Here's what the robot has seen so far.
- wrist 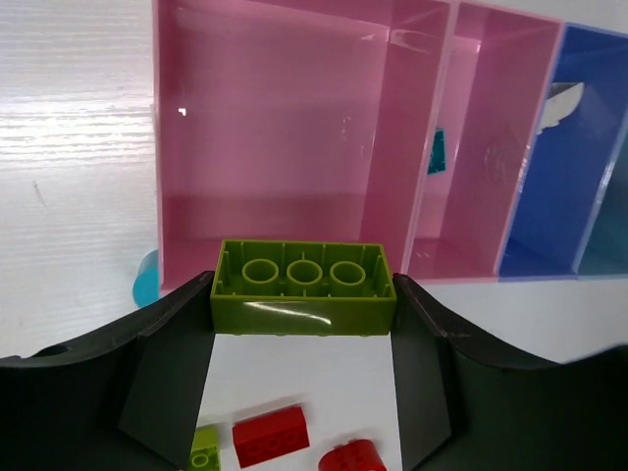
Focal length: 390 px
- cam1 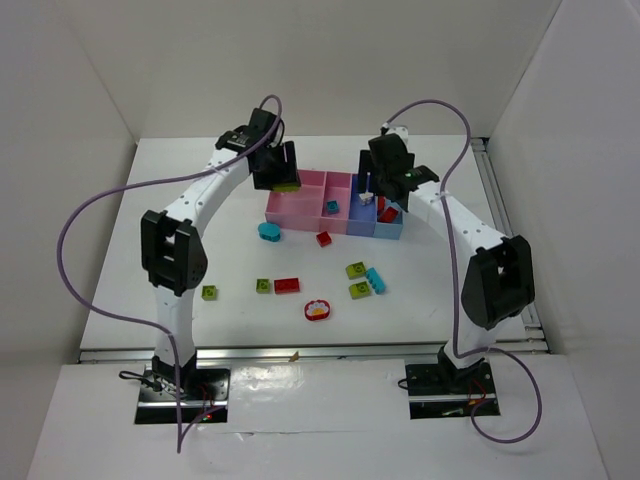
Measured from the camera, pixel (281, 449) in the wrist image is 34.0 cm away.
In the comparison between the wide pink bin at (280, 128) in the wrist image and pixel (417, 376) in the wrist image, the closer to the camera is pixel (417, 376) in the wrist image.
